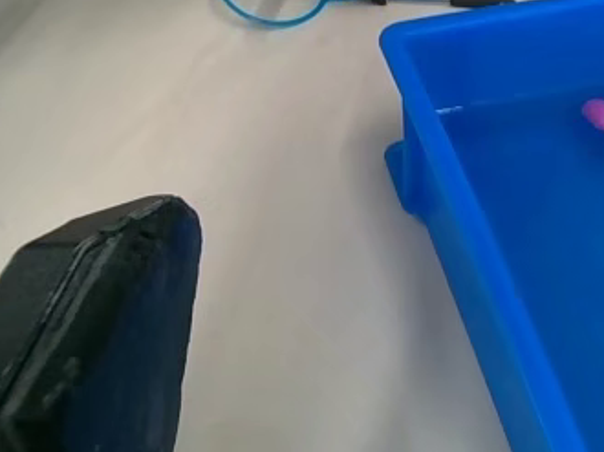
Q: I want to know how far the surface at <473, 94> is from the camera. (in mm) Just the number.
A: 338
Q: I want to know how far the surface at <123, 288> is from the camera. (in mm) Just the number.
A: 73
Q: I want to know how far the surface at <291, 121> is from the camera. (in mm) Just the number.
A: 388
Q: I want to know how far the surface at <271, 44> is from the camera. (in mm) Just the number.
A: 425
